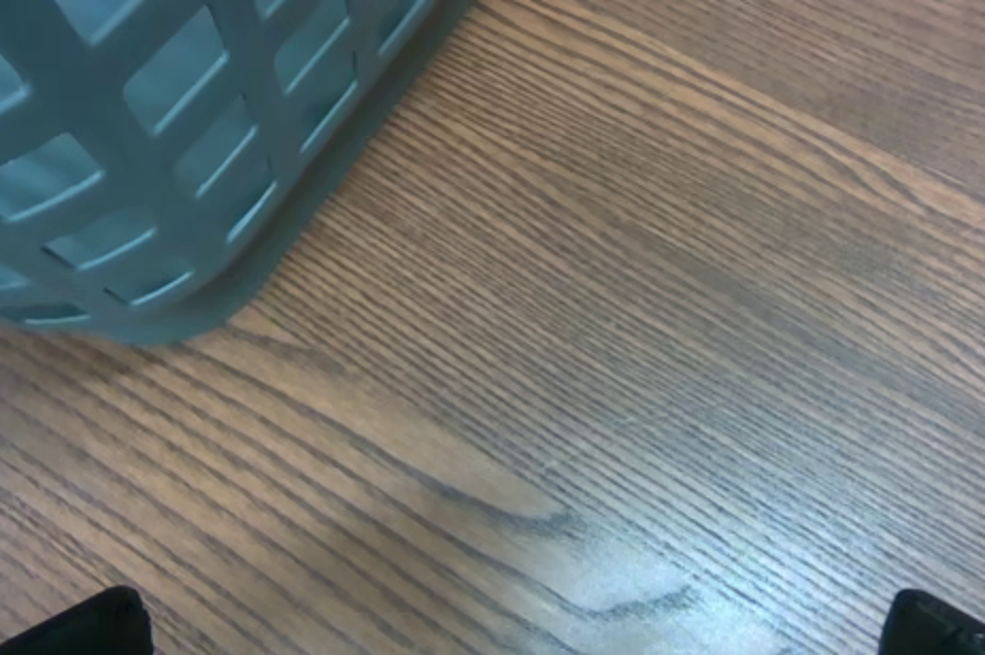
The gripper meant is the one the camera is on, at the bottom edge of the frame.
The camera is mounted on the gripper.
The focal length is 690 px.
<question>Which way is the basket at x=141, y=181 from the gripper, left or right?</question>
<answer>Left.</answer>
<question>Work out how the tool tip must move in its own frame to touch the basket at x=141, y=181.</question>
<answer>66 mm left, 50 mm up, 58 mm forward.</answer>
